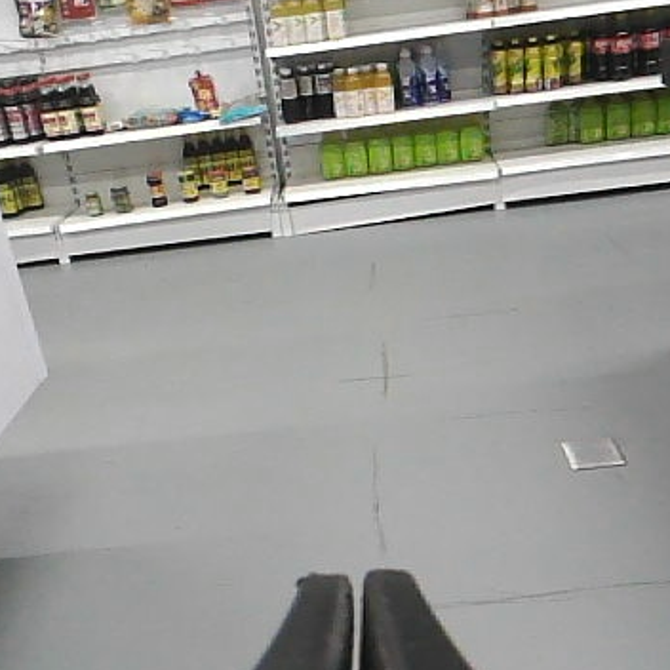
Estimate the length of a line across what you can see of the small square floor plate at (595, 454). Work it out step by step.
Real span ≈ 11.7 cm
Endpoints: (567, 457), (622, 452)
Apparent span = √((622 − 567)² + (457 − 452)²) = 55 px
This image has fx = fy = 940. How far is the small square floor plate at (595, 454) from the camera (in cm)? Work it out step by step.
Depth = focal length × real span / apparent span = 940 × 11.7 / 55 = 200.0 cm
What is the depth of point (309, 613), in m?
0.104
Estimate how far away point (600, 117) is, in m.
3.961
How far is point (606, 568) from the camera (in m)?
1.664
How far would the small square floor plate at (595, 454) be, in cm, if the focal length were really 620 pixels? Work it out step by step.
Depth = focal length × real span / apparent span = 620 × 11.7 / 55 = 131.9 cm
